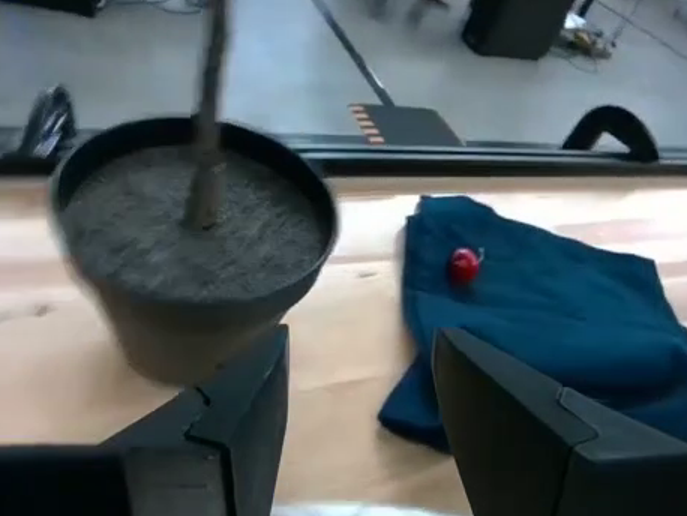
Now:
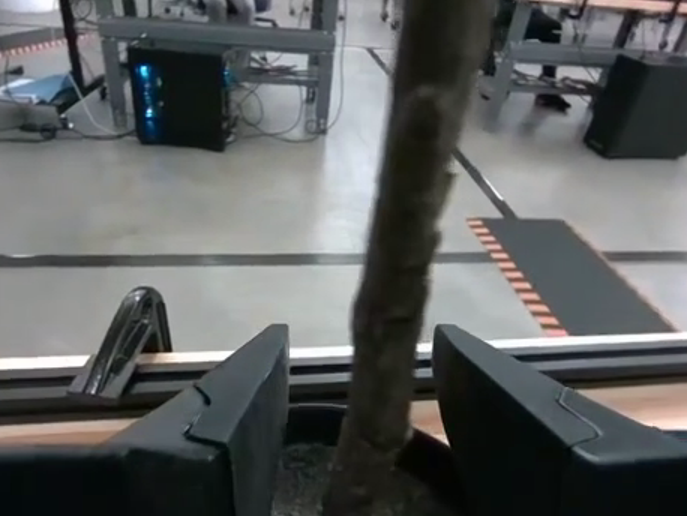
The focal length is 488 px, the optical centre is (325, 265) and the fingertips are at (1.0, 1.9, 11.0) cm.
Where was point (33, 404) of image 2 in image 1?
out of view
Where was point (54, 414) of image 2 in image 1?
out of view
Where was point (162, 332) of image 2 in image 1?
[71, 123]
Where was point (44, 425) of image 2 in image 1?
out of view
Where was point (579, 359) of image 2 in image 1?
[397, 153]
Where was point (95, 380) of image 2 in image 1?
[26, 145]
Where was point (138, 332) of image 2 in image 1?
[55, 117]
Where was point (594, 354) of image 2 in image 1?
[405, 154]
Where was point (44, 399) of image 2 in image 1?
out of view
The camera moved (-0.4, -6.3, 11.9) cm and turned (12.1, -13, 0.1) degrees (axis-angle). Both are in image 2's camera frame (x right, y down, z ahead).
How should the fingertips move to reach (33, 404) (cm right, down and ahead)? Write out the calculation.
Match in image 1: out of view, so can't triangulate
Estimated depth: about 24.0 cm
Right of the camera: about -14.5 cm
Down from the camera: about 6.9 cm
Offset = (right, down, depth) - fingertips = (-14.5, 6.9, 24.0) - (1.0, 1.9, 11.0) = (-15.5, 5.0, 13.0) cm
Between the fingers? no
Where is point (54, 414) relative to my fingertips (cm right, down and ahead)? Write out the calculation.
Match in image 1: out of view, so can't triangulate
Estimated depth: about 24.6 cm
Right of the camera: about -13.8 cm
Down from the camera: about 7.6 cm
Offset = (right, down, depth) - fingertips = (-13.8, 7.6, 24.6) - (1.0, 1.9, 11.0) = (-14.8, 5.7, 13.6) cm
Between the fingers? no
